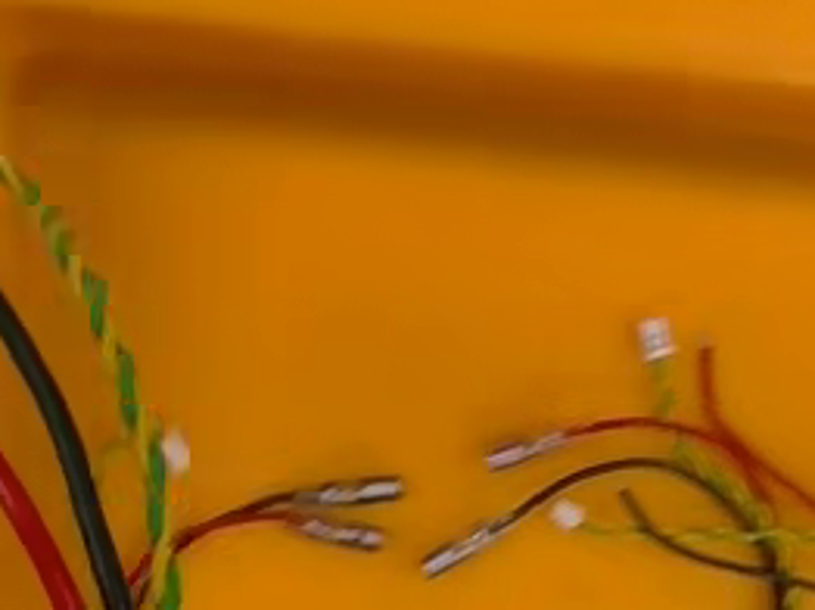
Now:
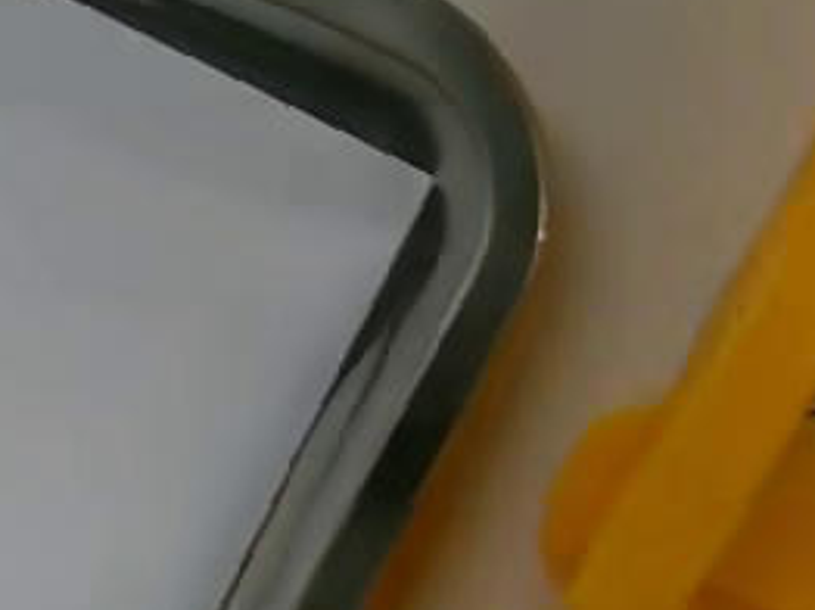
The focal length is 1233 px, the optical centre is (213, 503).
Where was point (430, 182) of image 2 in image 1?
out of view
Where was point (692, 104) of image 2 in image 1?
out of view
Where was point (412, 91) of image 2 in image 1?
out of view
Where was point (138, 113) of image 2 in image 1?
out of view
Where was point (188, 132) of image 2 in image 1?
out of view
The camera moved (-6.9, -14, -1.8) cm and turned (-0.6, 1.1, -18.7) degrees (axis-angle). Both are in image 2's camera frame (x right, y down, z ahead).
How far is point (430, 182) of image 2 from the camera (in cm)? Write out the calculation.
Match in image 1: out of view, so can't triangulate
Depth by eye ≈ 22.3 cm
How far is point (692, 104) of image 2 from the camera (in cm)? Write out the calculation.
Match in image 1: out of view, so can't triangulate
Depth by eye ≈ 22.4 cm
